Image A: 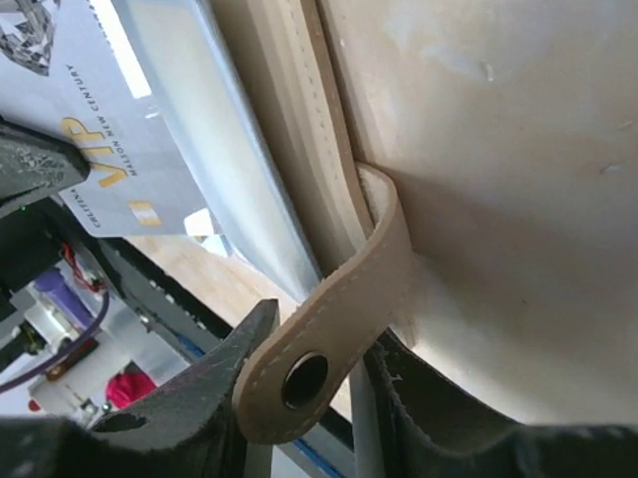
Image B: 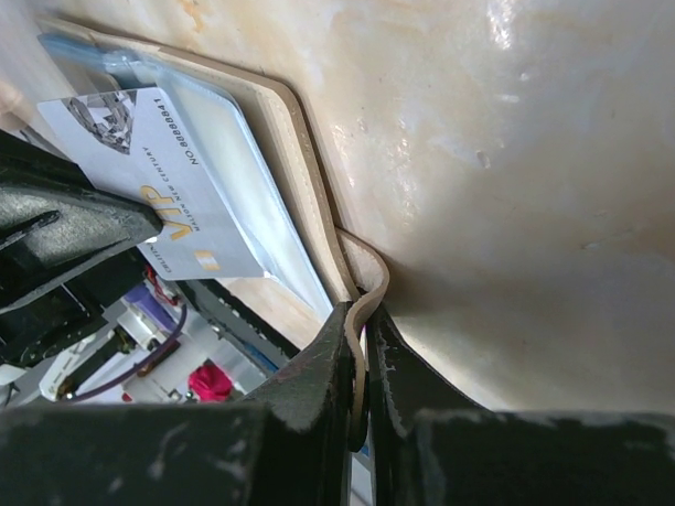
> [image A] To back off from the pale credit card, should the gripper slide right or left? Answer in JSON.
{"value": "right"}
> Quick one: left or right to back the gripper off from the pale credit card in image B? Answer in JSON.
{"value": "right"}
